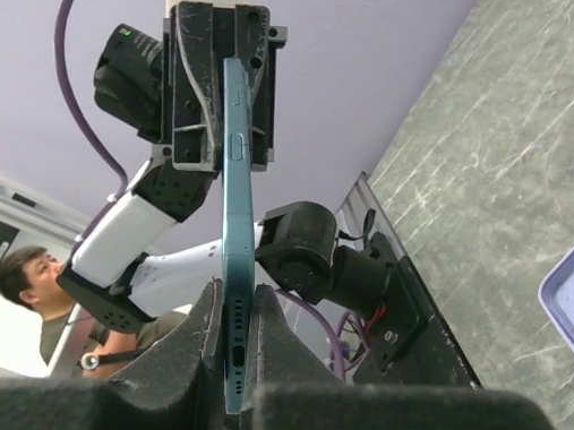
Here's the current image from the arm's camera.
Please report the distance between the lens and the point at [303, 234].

The point at [303, 234] sits about 19.2 inches away.

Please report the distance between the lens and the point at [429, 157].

The point at [429, 157] sits about 24.0 inches away.

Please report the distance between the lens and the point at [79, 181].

The point at [79, 181] sits about 31.5 inches away.

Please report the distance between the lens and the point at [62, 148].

The point at [62, 148] sits about 30.6 inches away.

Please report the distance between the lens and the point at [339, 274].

The point at [339, 274] sits about 20.1 inches away.

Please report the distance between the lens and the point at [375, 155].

The point at [375, 155] sits about 31.0 inches away.

